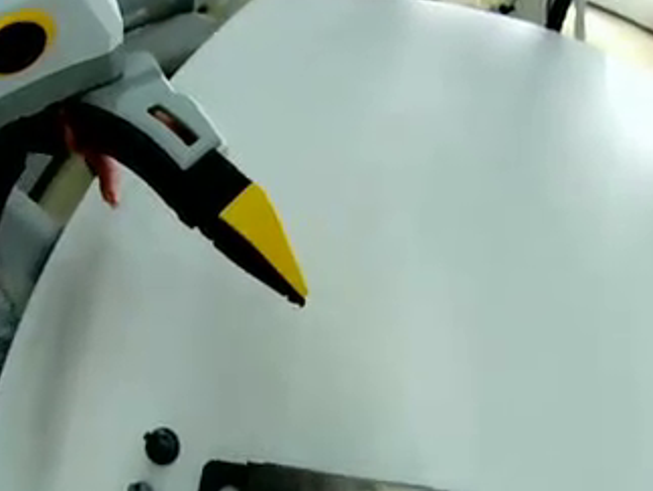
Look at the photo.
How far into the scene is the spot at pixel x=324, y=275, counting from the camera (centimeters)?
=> 25.0 centimeters
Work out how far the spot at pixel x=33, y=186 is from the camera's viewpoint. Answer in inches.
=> 54.6 inches
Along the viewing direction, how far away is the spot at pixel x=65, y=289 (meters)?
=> 0.251 meters
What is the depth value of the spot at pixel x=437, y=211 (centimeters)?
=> 28.4 centimeters
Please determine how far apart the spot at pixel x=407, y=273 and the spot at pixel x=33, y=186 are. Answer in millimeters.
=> 1664 millimeters
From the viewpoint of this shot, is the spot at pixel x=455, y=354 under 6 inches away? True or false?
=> false
